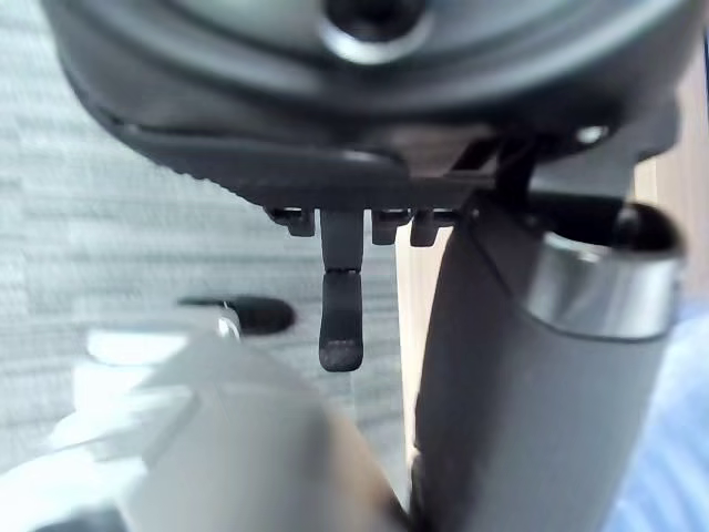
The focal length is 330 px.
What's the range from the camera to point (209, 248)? I'd say 21.1 in.
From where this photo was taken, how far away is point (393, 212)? I'd say 4.8 in.
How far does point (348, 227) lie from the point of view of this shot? It's roughly 5.2 in from the lens.
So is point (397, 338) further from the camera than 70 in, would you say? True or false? False.
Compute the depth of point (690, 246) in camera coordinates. Point (690, 246) sits about 12.8 in away.
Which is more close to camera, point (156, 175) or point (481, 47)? The nearer one is point (481, 47).
